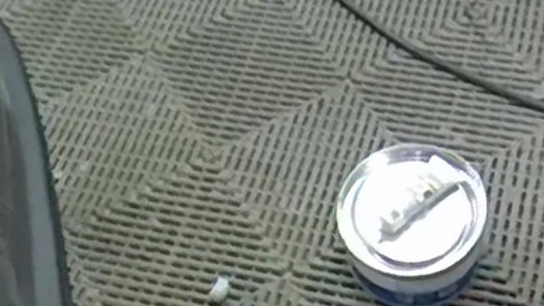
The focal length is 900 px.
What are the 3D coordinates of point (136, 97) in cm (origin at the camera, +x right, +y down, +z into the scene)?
(-17.7, -7.3, 117.7)

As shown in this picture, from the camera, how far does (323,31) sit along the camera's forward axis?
117.0 cm

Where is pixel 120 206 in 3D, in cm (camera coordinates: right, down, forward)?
(-18.2, 6.4, 109.4)

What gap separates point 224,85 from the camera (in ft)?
3.800

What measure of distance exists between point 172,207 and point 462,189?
35.5cm

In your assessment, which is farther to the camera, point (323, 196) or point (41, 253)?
point (323, 196)

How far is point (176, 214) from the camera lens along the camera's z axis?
107.3 centimetres

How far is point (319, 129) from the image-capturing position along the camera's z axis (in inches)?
43.73

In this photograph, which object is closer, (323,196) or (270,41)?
(323,196)

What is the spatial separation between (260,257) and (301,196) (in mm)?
89

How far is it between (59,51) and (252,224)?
1.234 feet

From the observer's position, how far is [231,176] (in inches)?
42.76

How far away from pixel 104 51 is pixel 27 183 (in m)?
0.566

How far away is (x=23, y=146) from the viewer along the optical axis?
68.5 cm

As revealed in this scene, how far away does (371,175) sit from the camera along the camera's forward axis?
915 millimetres

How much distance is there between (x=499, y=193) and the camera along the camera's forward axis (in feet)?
3.310

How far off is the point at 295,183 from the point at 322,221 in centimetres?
5.9

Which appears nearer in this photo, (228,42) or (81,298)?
(81,298)

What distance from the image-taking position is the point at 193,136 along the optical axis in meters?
1.129

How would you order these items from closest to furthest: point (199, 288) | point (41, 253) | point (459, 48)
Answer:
point (41, 253) → point (199, 288) → point (459, 48)

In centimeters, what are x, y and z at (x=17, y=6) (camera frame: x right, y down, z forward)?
(-35.6, -20.6, 126.8)

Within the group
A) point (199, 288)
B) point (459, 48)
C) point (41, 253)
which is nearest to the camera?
point (41, 253)

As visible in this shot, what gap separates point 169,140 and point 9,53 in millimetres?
402
